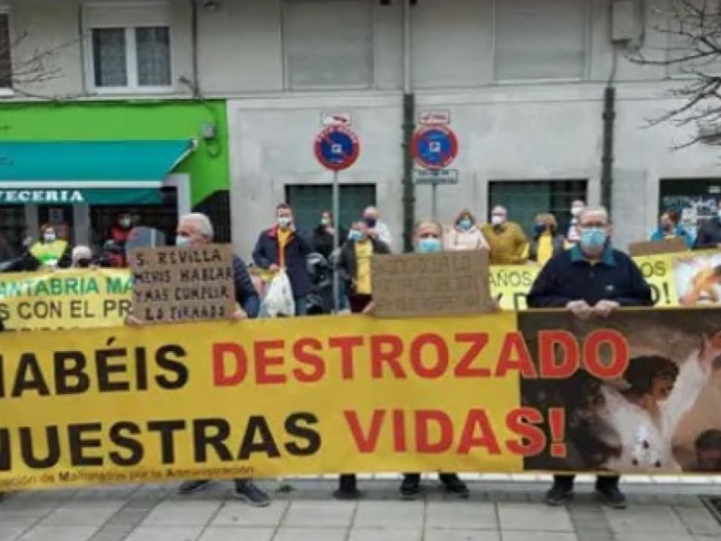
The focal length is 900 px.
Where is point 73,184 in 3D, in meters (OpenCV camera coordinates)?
(-5.05, -1.52, 15.65)

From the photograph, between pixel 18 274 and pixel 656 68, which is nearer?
pixel 18 274

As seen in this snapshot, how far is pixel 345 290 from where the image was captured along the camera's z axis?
10.0 m

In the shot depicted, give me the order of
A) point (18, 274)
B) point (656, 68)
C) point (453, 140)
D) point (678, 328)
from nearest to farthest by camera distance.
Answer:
point (678, 328), point (18, 274), point (453, 140), point (656, 68)

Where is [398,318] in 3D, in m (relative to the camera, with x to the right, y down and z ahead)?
(0.23, 0.30, 5.52)

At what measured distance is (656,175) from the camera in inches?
630

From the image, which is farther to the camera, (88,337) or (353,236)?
(353,236)

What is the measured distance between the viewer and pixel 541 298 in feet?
19.0

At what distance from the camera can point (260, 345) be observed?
558cm

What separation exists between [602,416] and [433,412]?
1021 mm

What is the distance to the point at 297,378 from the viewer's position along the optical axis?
559 cm

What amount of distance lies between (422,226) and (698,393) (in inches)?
129

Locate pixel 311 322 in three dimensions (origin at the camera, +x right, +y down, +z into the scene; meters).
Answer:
(-0.30, 0.32, 5.57)

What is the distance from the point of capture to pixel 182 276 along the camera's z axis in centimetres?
553

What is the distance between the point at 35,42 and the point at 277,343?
43.1 ft

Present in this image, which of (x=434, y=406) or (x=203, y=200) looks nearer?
(x=434, y=406)

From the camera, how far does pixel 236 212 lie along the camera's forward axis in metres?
16.6

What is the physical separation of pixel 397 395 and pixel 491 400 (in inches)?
22.6

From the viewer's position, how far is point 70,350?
5.61m

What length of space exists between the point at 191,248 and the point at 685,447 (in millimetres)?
3232

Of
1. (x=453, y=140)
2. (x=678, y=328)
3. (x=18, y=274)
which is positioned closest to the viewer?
(x=678, y=328)

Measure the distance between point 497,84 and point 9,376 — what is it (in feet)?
39.9

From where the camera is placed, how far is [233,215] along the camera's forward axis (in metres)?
16.6
